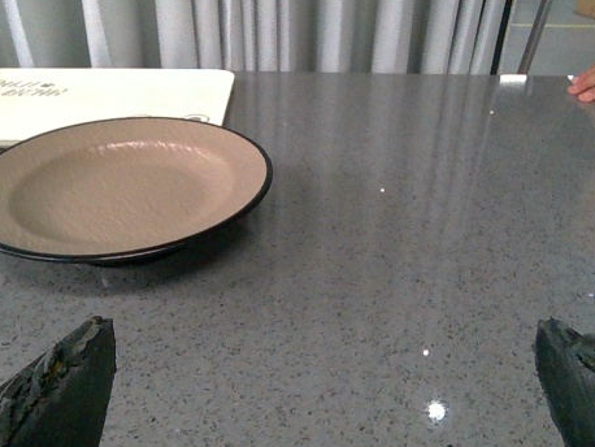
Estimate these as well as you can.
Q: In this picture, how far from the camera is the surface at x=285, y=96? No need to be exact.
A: 70 centimetres
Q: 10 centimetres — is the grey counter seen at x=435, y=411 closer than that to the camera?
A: no
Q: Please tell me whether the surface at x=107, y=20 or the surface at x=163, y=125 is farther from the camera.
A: the surface at x=107, y=20
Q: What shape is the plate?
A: Round and shallow
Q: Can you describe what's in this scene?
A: A beige plate with a dark rim sits on a shiny, speckled grey surface, with a flat cream-coloured item behind it. Pale curtain-like folds run across the background, and part of a person's hand shows at the right edge. Dark gripper fingers poke in at the lower left and right.
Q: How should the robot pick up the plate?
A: Grip it gently by its raised rim and keep it level as it lifts.
